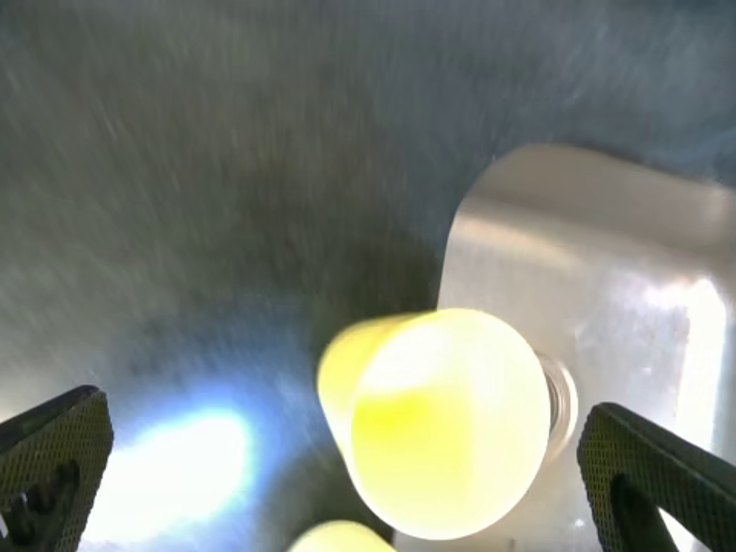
Comparing the surface at [465, 500] and the surface at [681, 37], the more distant object is the surface at [681, 37].
When the surface at [350, 232] and the surface at [52, 460] are compared by distance to the camera, the closer is the surface at [52, 460].
Between the surface at [681, 37] and the surface at [52, 460], the distance is 0.40 metres.
The distance from the camera to the surface at [500, 419] is 0.19 metres.
From where the picture was taken, the surface at [703, 348] is about 0.34 metres away.
As the crow flies, the surface at [350, 232] to the surface at [279, 405] is 0.09 metres.
